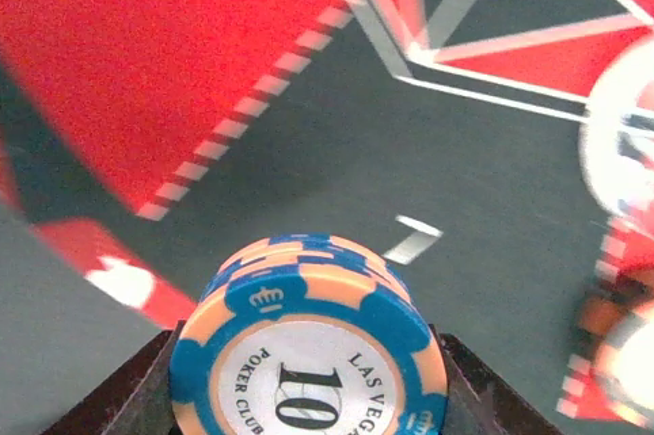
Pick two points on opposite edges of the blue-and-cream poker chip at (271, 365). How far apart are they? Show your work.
Actual size ≈ 3.9 cm
Opposite edges: (171, 365), (443, 365)
Size in pixels = 443 - 171 = 272 px
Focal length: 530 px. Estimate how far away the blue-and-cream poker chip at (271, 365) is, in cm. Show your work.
Depth = focal length * actual size / size in pixels = 530 * 3.9 / 272 = 7.6 cm
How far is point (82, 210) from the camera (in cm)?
14.0
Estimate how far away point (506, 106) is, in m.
0.140
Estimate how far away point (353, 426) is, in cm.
7.8
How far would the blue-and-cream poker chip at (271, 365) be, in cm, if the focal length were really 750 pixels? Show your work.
Depth = focal length * actual size / size in pixels = 750 * 3.9 / 272 = 10.8 cm
